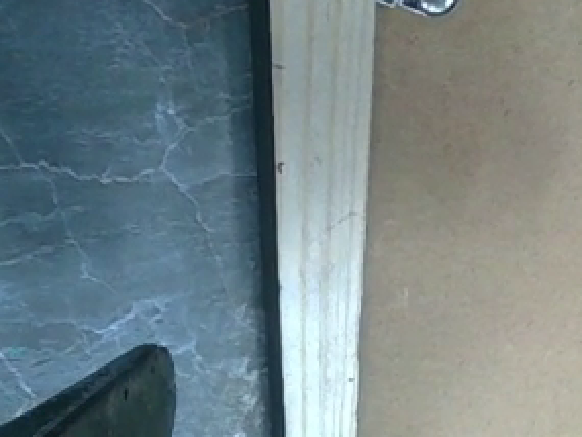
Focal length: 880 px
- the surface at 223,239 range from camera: 16.9 centimetres.
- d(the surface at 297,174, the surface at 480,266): 5.0 centimetres.
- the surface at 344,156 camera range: 14.7 centimetres.
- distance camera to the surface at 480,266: 17.6 centimetres.
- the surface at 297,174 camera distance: 14.7 centimetres.
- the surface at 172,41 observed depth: 14.4 centimetres.
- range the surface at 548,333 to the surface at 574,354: 1.1 centimetres.
